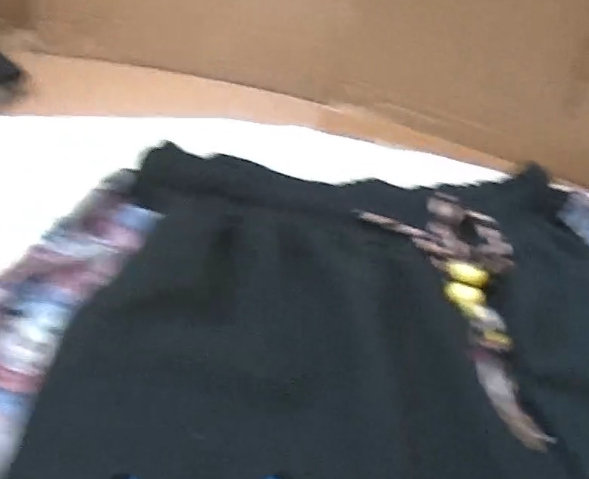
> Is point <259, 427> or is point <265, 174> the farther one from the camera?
point <265, 174>
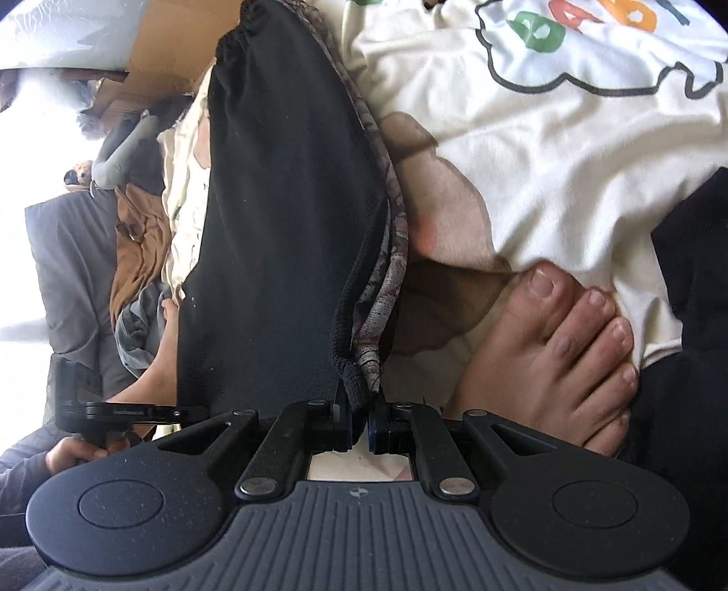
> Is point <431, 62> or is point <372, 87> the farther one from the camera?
point <372, 87>
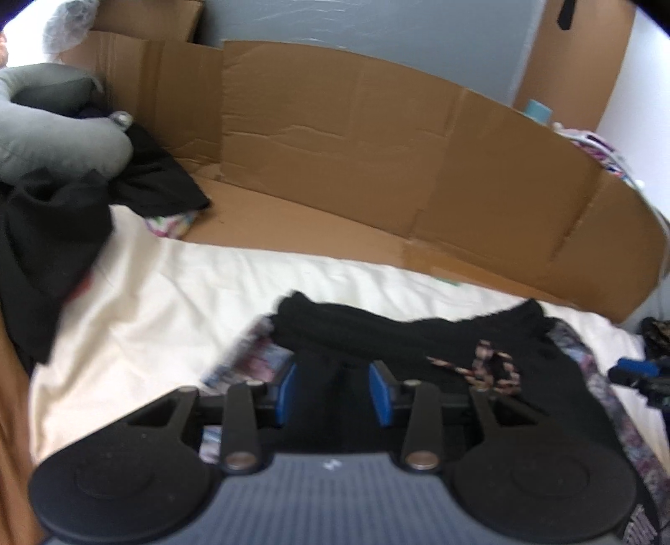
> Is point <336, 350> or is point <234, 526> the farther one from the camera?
point <336, 350>
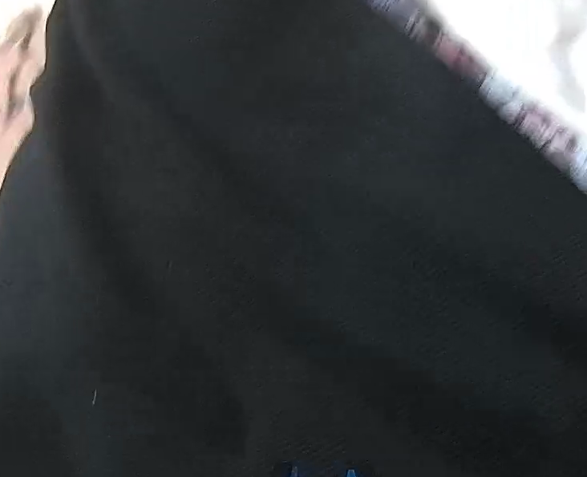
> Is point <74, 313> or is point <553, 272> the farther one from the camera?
point <74, 313>
